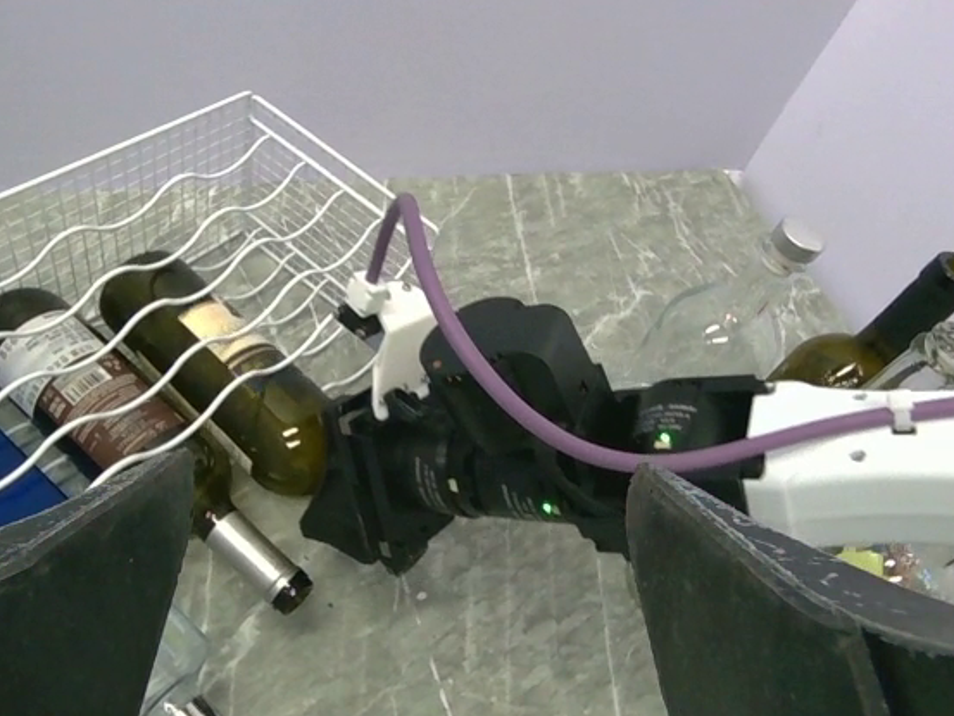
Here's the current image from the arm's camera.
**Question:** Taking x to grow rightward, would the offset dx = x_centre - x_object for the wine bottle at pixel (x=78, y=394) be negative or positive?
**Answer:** positive

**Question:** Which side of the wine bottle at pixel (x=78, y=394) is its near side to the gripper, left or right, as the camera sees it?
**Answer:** right

